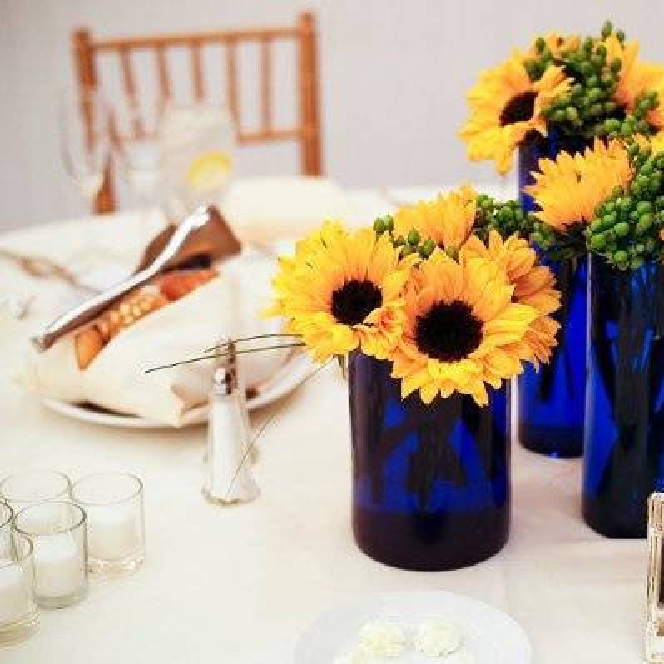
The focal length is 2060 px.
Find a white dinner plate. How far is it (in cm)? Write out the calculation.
Position in the image: (195, 415)
Edge pixels: (45, 405), (308, 375)
Apparent span = √((308 - 45)² + (405 - 375)²) = 265 px
Real span ≈ 23.1 cm
Depth = focal length × real span / apparent span = 2060 × 23.1 / 265 = 179.6 cm
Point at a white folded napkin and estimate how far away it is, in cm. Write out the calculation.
Position in the image: (168, 345)
Edge pixels: (42, 395), (268, 295)
Apparent span = √((268 - 42)² + (395 - 295)²) = 247 px
Real span ≈ 21.0 cm
Depth = focal length × real span / apparent span = 2060 × 21.0 / 247 = 175.1 cm
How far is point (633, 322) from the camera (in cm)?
152.0
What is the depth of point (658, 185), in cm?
145.9
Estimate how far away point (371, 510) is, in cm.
154.5
